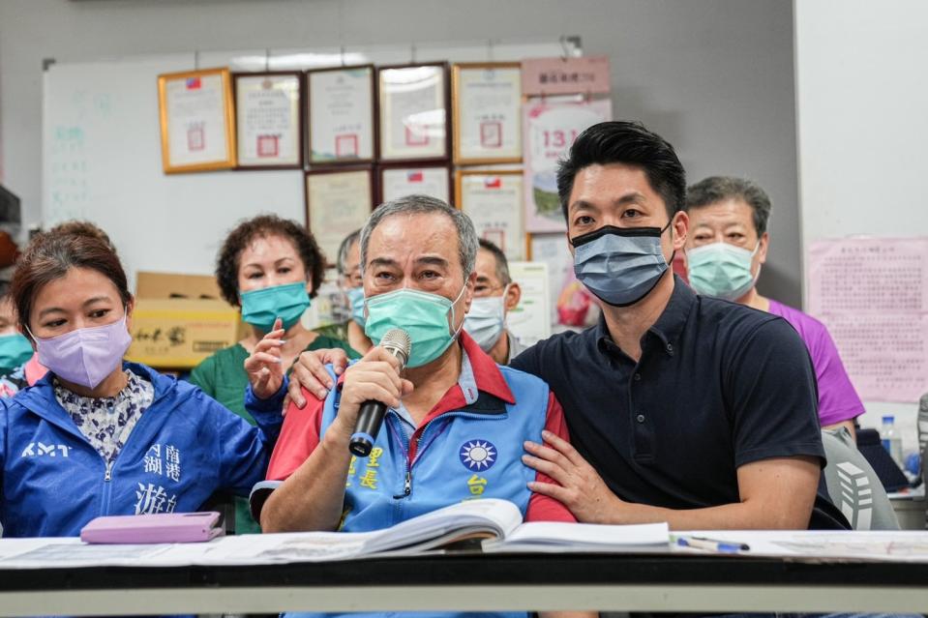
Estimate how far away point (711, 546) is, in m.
1.048
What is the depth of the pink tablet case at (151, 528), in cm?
121.5
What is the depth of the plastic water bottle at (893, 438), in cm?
321.5
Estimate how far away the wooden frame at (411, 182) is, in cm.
438.7
